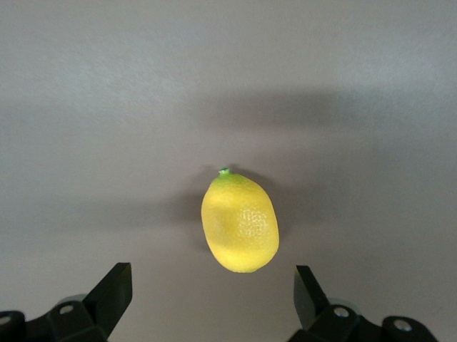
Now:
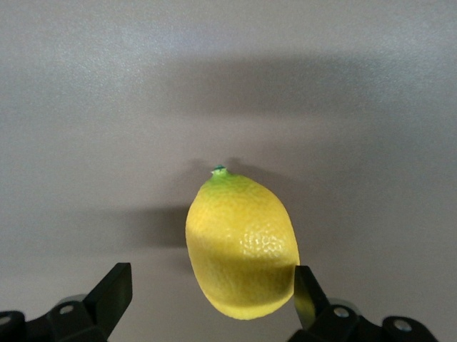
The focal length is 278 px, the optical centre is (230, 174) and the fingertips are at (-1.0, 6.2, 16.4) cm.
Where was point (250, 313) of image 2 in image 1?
[246, 266]
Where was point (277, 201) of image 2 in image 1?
[262, 191]
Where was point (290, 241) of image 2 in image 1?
[270, 215]
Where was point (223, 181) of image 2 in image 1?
[226, 177]
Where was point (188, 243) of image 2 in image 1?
[203, 218]
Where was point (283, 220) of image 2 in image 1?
[266, 202]
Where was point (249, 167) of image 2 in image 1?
[245, 169]
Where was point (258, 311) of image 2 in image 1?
[251, 264]
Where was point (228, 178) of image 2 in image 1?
[230, 175]
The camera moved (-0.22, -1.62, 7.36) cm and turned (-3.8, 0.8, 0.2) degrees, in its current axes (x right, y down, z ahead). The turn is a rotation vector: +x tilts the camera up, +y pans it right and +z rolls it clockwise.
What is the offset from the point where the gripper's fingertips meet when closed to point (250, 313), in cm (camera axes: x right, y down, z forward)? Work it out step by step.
In image 1: (246, 266)
Lens distortion: small
Without the rotation = (246, 266) rotated by (3.8, -0.8, -0.2) degrees = (242, 246)
Disparity in y = 246 - 313 = -67 px
Pixels from centre = 246 - 174 = 72 px
Depth = (focal length * move down - pixels from centre * move ahead) / disparity = (278 * (-1.62) - 72 * 7.36) / (-67) = (-450.36 - 529.92) / (-67) = -980.28 / (-67) = 14.6 cm
Right of the camera = (x - centre x) * depth / focal length = (250 - 230) * 14.6 / 278 = 1.1 cm
Down from the camera = (y - centre y) * depth / focal length = (313 - 174) * 14.6 / 278 = 7.3 cm
From the fingertips = (right, down, depth) - fingertips = (1.1, 7.3, 14.6) - (-1.0, 6.2, 16.4) = (2.1, 1.1, -1.8) cm
Between the fingers? maybe
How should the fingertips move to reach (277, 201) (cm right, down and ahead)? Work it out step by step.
In image 1: (262, 191)
Lens distortion: small
Without the rotation = (262, 191) rotated by (3.8, -0.8, -0.2) degrees = (258, 172)
Disparity in y = 172 - 201 = -29 px
Pixels from centre = 172 - 174 = -2 px
Depth = (focal length * move down - pixels from centre * move ahead) / disparity = (278 * (-1.62) - (-2) * 7.36) / (-29) = (-450.36 - (-14.72)) / (-29) = -435.64 / (-29) = 15.0 cm
Right of the camera = (x - centre x) * depth / focal length = (277 - 230) * 15.0 / 278 = 2.5 cm
Down from the camera = (y - centre y) * depth / focal length = (201 - 174) * 15.0 / 278 = 1.5 cm
From the fingertips = (right, down, depth) - fingertips = (2.5, 1.5, 15.0) - (-1.0, 6.2, 16.4) = (3.5, -4.7, -1.4) cm
Between the fingers? no
